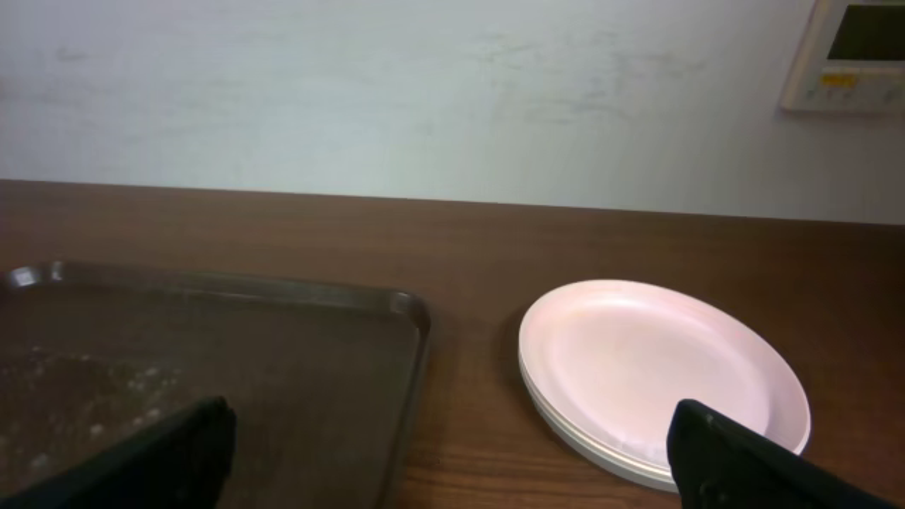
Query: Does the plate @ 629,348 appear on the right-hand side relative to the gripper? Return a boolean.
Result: True
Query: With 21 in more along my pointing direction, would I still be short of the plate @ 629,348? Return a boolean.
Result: False
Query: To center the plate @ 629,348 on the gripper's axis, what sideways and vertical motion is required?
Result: Right: 5.5 in, down: 5.8 in
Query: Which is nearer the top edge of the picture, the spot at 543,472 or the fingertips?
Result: The fingertips
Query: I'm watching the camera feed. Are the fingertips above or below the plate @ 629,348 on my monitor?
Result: Below
